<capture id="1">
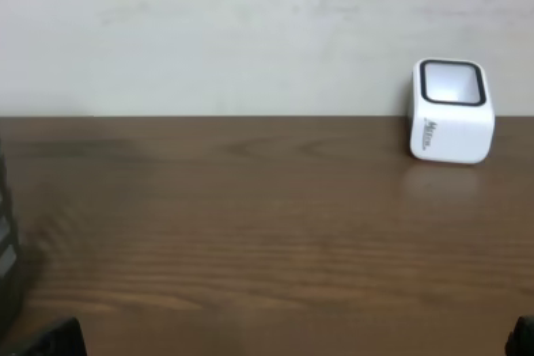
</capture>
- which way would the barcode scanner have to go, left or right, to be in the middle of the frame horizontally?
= left
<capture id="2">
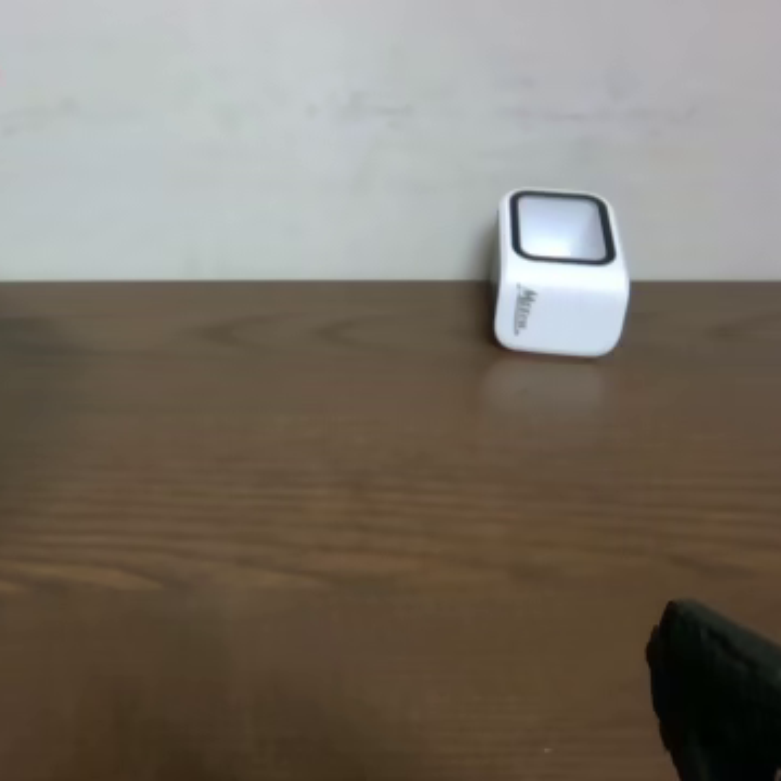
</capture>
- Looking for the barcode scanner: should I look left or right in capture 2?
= right
